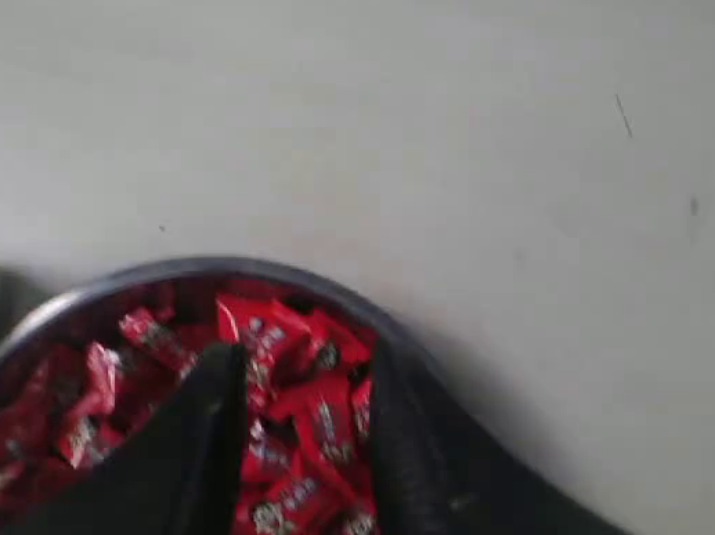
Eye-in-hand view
<question>Along the gripper's axis, how far is the bowl @ (x=79, y=314) ahead of the jaws?</question>
<answer>14.9cm</answer>
<question>The gripper needs to line up with the bowl @ (x=79, y=314); what side-to-side move does that take?</question>
<answer>9.3cm left</answer>
